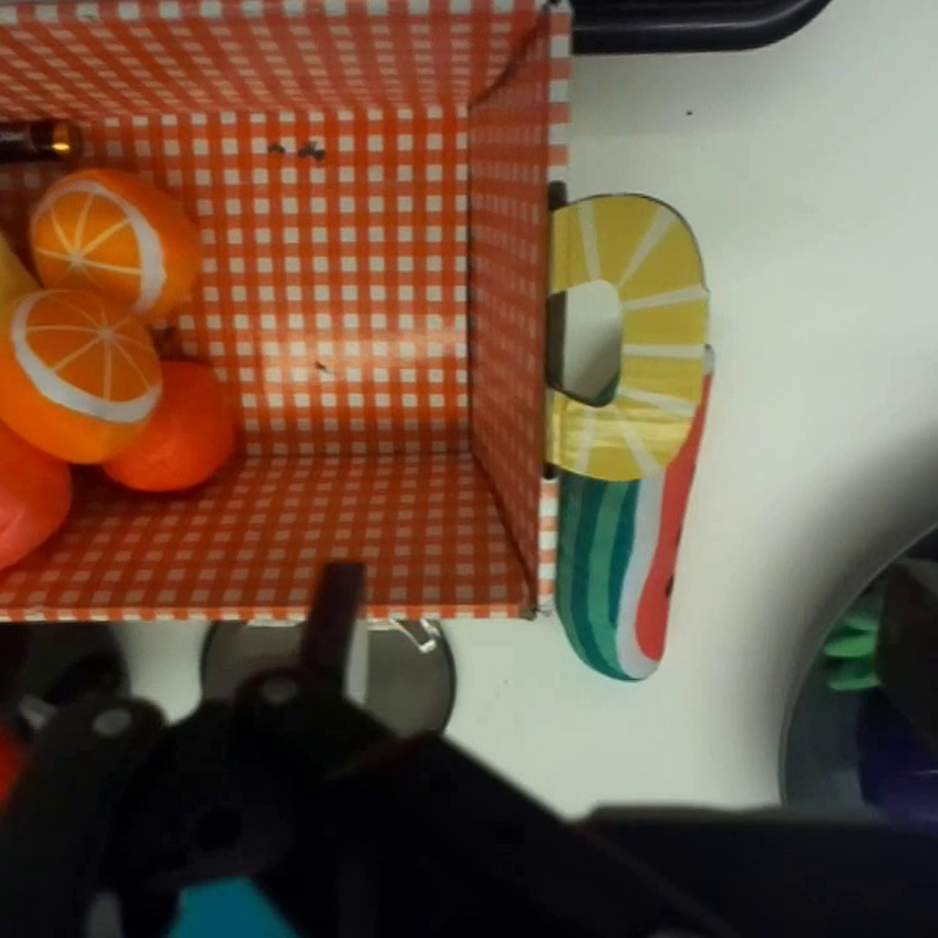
[request] Would you mind estimating how wide the toy seen at (68, 360) is (cm)? Digits only.
[reply] 5.4
[request] How far away from the viewer does the toy seen at (68, 360) sit (cm)? Digits only.
[reply] 29.1
[request] How far away from the viewer does the basket seen at (345, 125) sit (cm)? Digits only.
[reply] 34.3
